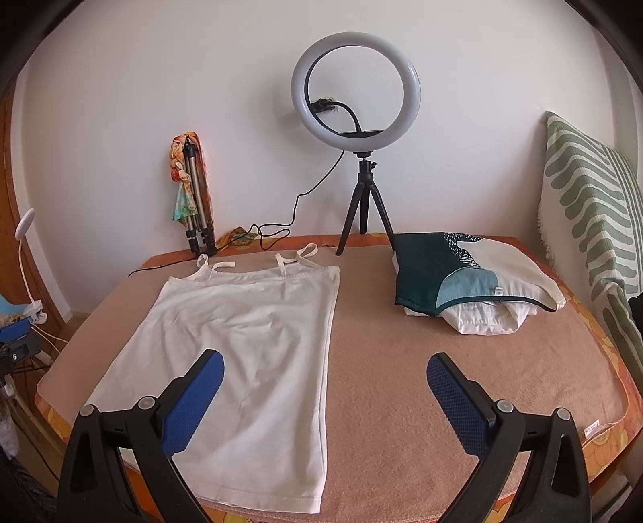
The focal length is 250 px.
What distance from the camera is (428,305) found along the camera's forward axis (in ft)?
0.974

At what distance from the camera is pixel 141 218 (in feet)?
2.043

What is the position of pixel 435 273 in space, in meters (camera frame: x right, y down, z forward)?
(0.160, -0.005, 0.336)

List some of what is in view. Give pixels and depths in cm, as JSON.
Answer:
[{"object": "folded teal-and-cream garment", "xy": [462, 278], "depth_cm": 31.8}, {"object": "small white tag", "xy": [497, 291], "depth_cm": 29.8}]

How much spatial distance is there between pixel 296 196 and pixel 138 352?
0.482 metres

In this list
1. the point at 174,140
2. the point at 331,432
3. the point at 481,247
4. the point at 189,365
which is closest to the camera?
the point at 331,432

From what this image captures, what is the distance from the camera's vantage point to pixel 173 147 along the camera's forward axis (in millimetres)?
447

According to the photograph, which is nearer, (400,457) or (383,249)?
(400,457)

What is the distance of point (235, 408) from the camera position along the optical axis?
0.234 m

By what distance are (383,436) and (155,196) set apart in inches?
30.90

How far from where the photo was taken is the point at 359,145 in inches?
16.40

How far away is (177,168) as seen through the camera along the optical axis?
471 millimetres

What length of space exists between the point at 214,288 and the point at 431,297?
36.9 centimetres

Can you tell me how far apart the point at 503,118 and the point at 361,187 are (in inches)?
17.53

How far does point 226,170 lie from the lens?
1.791 ft

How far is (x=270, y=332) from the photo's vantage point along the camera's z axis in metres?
0.338

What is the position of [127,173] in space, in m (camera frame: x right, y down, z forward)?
(-0.614, -0.321, 0.539)

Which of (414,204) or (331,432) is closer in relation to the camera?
(331,432)
